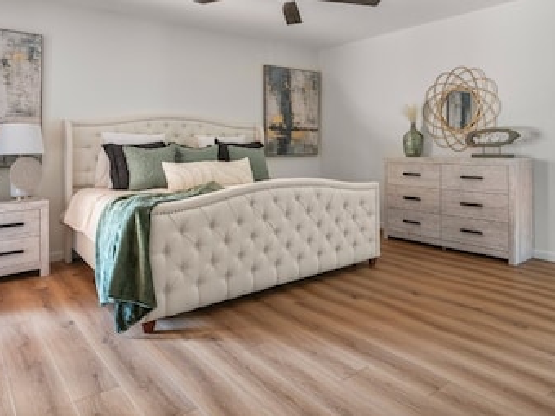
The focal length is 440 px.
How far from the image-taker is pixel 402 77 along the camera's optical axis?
4.81 meters

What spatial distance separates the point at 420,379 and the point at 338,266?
5.04ft

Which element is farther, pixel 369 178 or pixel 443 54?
pixel 369 178

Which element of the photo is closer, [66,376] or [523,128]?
[66,376]

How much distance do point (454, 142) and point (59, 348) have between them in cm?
373

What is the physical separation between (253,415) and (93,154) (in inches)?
127

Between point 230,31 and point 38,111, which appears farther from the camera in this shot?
point 230,31

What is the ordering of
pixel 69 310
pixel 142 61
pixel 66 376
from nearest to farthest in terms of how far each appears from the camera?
pixel 66 376 → pixel 69 310 → pixel 142 61

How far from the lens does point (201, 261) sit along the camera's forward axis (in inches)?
107

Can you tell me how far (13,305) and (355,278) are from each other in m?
2.31

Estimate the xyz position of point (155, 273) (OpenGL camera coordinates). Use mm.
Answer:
(-635, -333, -2557)

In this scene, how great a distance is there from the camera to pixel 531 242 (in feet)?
12.3

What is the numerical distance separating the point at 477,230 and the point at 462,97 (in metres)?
1.38

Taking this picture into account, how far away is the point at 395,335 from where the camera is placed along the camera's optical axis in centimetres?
242

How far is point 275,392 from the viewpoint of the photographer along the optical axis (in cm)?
197

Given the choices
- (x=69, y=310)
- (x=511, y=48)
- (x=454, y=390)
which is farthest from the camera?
(x=511, y=48)

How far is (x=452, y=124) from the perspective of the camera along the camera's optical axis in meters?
4.33

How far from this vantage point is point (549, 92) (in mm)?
3502

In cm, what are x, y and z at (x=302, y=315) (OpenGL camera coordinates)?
(17, -63, -278)

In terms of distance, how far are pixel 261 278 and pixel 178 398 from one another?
1146 millimetres

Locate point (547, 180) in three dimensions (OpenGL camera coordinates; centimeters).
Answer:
(237, 24, -362)

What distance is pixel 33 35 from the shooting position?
13.1ft

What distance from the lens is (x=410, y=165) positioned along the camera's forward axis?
4.35 m
